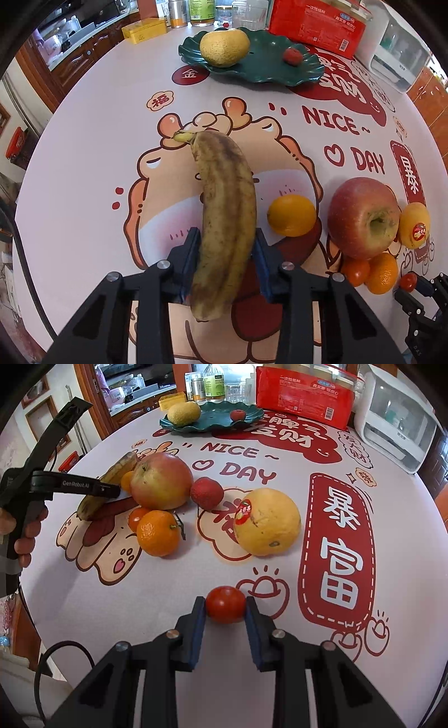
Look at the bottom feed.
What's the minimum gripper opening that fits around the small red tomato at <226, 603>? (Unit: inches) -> about 1.0 in
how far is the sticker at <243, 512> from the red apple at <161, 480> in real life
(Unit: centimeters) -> about 8.1 cm
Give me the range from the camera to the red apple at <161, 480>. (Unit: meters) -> about 0.135 m
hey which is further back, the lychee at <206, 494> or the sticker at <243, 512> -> the lychee
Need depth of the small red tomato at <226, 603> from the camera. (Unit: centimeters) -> about 10.6 cm
